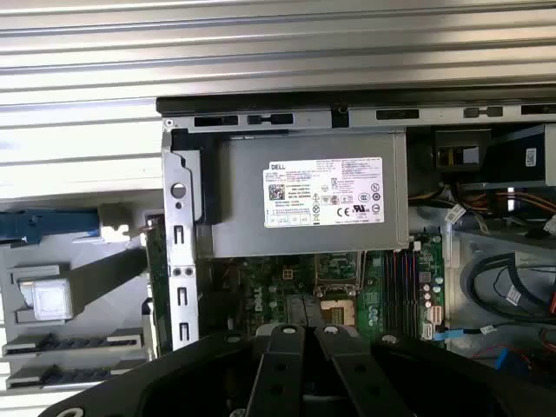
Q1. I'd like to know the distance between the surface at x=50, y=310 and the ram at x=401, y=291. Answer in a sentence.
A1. The distance from the surface at x=50, y=310 to the ram at x=401, y=291 is 13 inches.

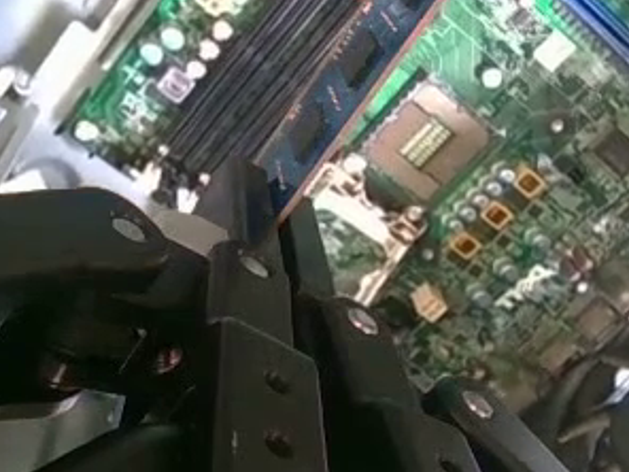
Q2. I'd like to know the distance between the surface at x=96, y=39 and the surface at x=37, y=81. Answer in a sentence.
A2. The distance from the surface at x=96, y=39 to the surface at x=37, y=81 is 1 inch.

